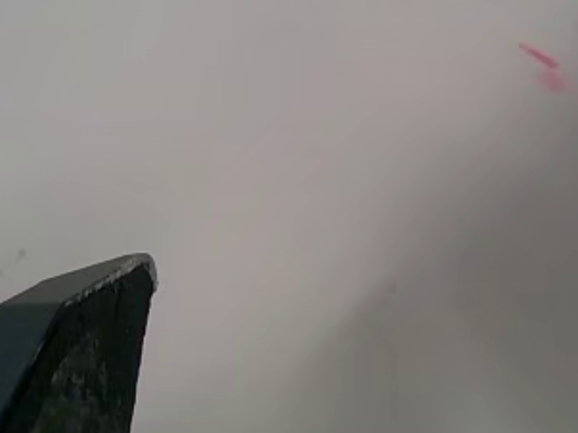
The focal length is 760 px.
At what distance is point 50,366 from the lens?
2.76 inches

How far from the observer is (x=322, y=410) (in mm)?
148

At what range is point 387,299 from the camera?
0.167m

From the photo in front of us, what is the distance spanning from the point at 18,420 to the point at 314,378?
95 mm

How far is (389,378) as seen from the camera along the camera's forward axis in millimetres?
154

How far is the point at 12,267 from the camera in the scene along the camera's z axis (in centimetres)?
17.1

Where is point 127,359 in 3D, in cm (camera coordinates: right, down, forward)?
(-2.0, 1.7, 9.4)

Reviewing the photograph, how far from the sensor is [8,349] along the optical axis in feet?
0.227

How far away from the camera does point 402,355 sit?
6.21 inches

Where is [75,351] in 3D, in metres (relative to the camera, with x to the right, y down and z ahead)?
(-0.021, 0.013, 0.076)

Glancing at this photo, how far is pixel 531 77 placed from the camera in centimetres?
21.5

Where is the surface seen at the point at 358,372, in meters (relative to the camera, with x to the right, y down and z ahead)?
(0.014, 0.032, 0.155)

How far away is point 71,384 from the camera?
0.246ft
